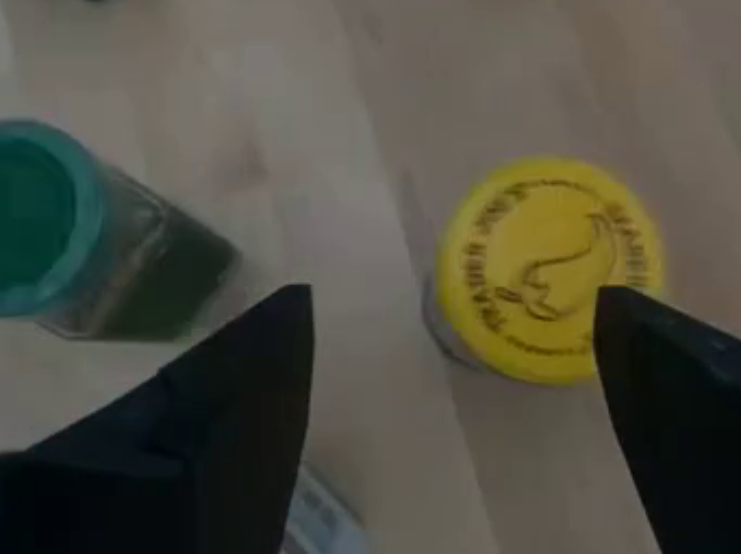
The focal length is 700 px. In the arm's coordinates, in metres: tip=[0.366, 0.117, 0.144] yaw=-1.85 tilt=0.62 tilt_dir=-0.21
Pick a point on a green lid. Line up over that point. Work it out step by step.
Green lid: at (14, 220)
Spot straight below the gripper: (449, 331)
Gap right in the image: about -0.093 m
Gap up in the image: about 0.023 m
Image right, in the arm's axes = (cos(yaw), sin(yaw)) = (cos(-1.85), sin(-1.85)) = (-0.276, -0.961)
Image up, in the arm's axes = (-sin(yaw), cos(yaw)) = (0.961, -0.276)
Move = gap right * image right + gap up * image up = -0.093 * (-0.276, -0.961) + 0.023 * (0.961, -0.276) = (0.048, 0.083) m
Goal = tip + move = (0.366, 0.117) + (0.048, 0.083) = (0.414, 0.200) m
Distance to move = sqrt(0.048^2 + 0.083^2) = 0.096 m
Lined up before the move (within 0.02 m)? 0.096 >= 0.02, so no
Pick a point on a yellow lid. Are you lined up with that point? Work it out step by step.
Yellow lid: at (548, 270)
Spot straight below the gripper: (449, 331)
Gap right in the image: about 0.020 m
Gap up in the image: about 0.012 m
Image right, in the arm's axes = (cos(yaw), sin(yaw)) = (cos(-1.85), sin(-1.85)) = (-0.276, -0.961)
Image up, in the arm's axes = (-sin(yaw), cos(yaw)) = (0.961, -0.276)
Move = gap right * image right + gap up * image up = 0.020 * (-0.276, -0.961) + 0.012 * (0.961, -0.276) = (0.006, -0.023) m
Goal = tip + move = (0.366, 0.117) + (0.006, -0.023) = (0.372, 0.094) m
Distance to move = sqrt(0.006^2 + (-0.023)^2) = 0.024 m
Lined up (within 0.02 m)? 0.024 >= 0.02, so no
